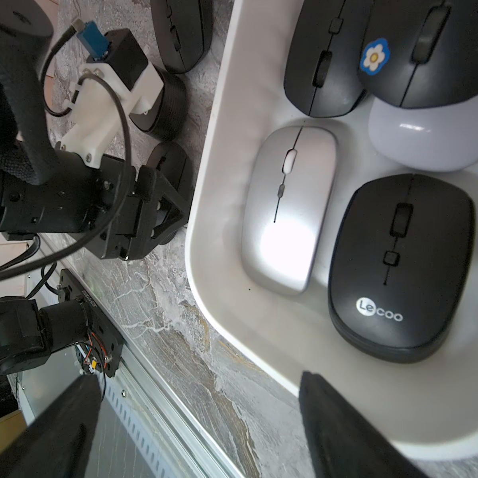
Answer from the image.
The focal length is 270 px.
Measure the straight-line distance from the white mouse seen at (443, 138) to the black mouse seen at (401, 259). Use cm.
5.9
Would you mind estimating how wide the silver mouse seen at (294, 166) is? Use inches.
2.2
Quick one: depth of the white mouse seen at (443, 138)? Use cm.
13.0
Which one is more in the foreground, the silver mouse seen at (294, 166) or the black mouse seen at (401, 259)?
black mouse
